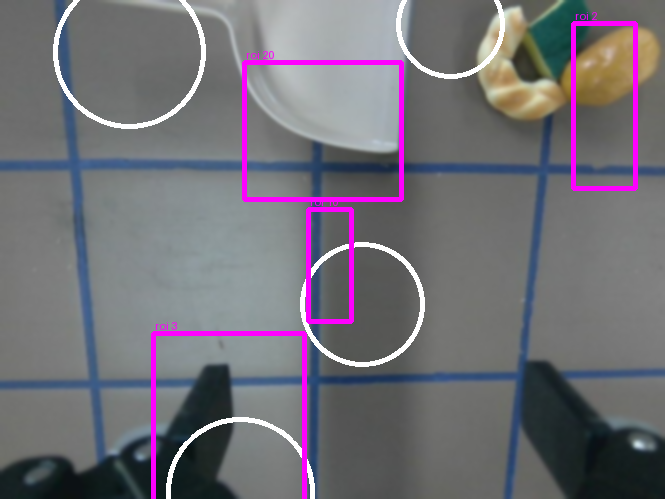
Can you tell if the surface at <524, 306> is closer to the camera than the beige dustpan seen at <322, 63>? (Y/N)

N

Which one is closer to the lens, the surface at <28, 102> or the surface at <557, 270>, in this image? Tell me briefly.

The surface at <28, 102> is in front.

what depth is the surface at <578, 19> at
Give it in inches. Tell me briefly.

About 18.2 inches from the camera.

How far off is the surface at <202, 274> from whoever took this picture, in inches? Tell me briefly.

Estimated at 20.1 inches.

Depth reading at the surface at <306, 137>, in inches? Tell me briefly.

The depth is 19.2 inches.

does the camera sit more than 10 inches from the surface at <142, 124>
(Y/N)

Y

